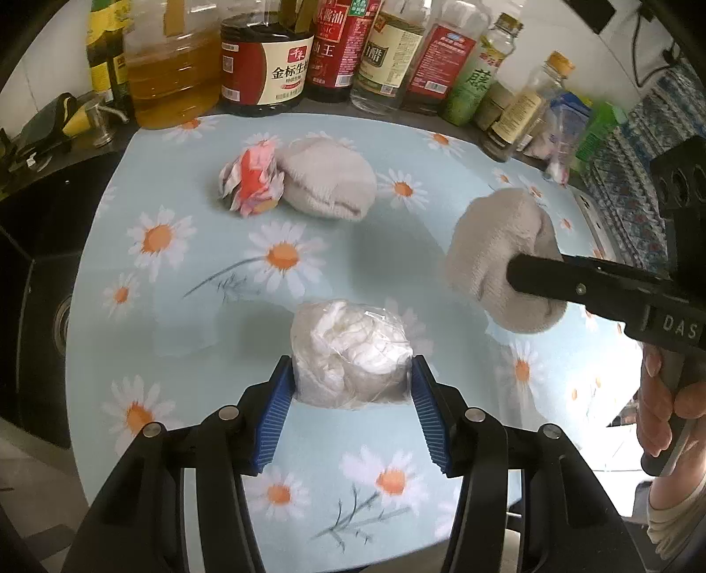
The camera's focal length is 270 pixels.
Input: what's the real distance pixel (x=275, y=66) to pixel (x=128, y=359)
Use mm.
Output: 284 mm
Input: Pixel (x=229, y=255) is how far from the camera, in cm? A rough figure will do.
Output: 18 cm
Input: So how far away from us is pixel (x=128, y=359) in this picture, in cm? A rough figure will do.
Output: 14 cm
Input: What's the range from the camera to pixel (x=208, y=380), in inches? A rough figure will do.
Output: 6 in
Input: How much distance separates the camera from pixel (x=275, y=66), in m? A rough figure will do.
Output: 0.19 m
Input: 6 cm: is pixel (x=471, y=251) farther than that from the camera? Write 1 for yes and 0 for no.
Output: 1
